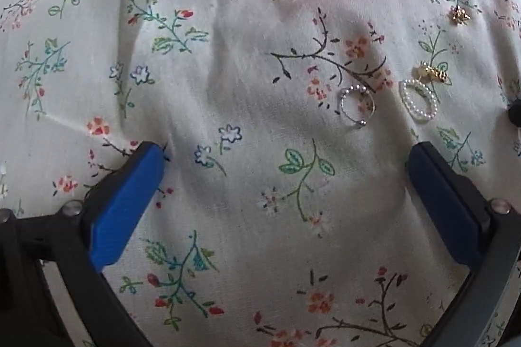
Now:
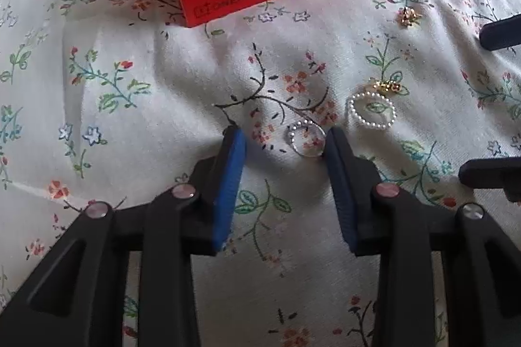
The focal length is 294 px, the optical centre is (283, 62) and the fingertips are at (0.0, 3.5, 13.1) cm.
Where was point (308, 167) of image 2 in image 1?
[357, 132]
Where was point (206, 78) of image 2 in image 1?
[268, 29]
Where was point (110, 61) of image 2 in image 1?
[170, 8]
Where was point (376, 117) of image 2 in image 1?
[422, 100]
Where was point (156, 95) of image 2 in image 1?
[212, 43]
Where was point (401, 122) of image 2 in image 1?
[442, 109]
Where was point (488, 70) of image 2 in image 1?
[520, 80]
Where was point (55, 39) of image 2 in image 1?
out of view
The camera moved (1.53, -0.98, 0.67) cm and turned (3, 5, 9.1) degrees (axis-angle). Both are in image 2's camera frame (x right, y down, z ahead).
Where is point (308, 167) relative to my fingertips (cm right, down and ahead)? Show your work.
In image 1: (357, 132)
Lens distortion: too large to triangulate
Estimated depth ≈ 11.1 cm
Right of the camera ≈ 1.0 cm
Down from the camera ≈ 4.2 cm
From the fingertips = (right, down, depth) - fingertips = (1.0, 4.2, 11.1) - (0.0, 3.5, 13.1) = (1.0, 0.7, -2.0) cm
Is that point where the fingertips would close? yes
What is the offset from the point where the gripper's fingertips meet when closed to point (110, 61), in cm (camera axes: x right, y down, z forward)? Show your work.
In image 1: (170, 8)
Lens distortion: too large to triangulate
Estimated depth ≈ 13.0 cm
Right of the camera ≈ -8.8 cm
Down from the camera ≈ 0.0 cm
From the fingertips = (right, down, depth) - fingertips = (-8.8, 0.0, 13.0) - (0.0, 3.5, 13.1) = (-8.8, -3.5, -0.1) cm
Is that point where the fingertips would close? no
